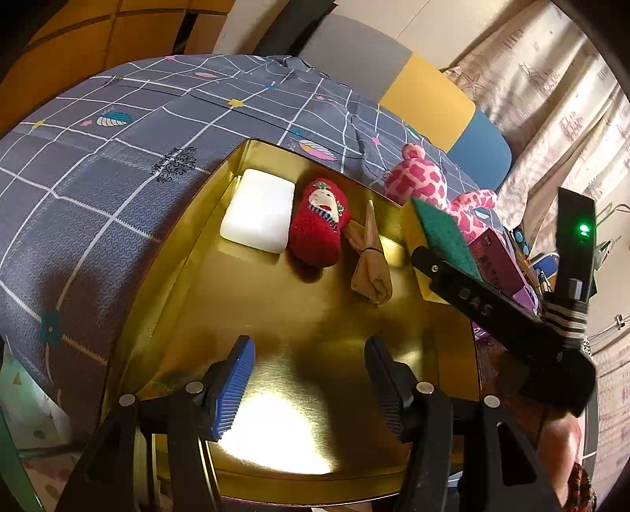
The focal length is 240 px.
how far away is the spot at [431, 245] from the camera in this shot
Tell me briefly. I'd estimate 17.5 cm.
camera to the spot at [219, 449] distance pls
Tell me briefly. Its depth is about 11.7 cm.
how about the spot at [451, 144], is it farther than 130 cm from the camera Nope.
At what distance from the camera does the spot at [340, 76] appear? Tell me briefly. The spot at [340, 76] sits about 69.9 cm away.
